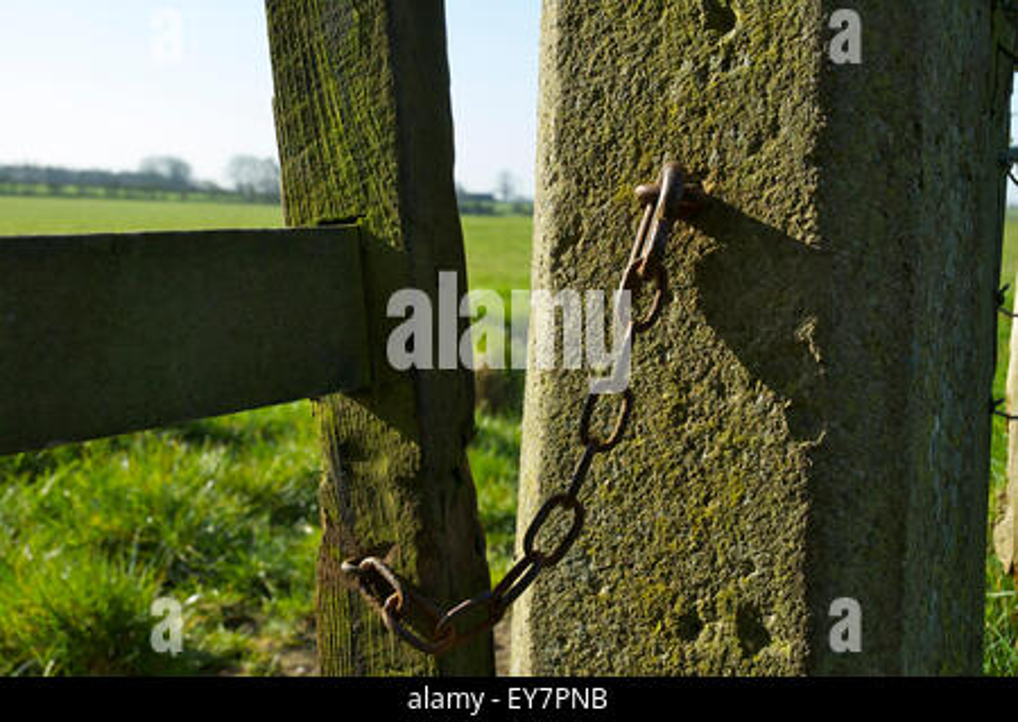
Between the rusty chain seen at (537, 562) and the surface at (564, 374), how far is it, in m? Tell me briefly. The distance is about 0.162 m.
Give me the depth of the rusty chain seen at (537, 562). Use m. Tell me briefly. Roughly 0.821 m.
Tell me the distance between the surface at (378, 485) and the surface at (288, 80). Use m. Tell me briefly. About 0.279 m.
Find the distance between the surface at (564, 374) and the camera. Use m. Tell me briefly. Close to 0.935 m.
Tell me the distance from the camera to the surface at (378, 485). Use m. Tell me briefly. Around 0.933 m.
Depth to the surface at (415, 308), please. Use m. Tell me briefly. Looks like 0.897 m.
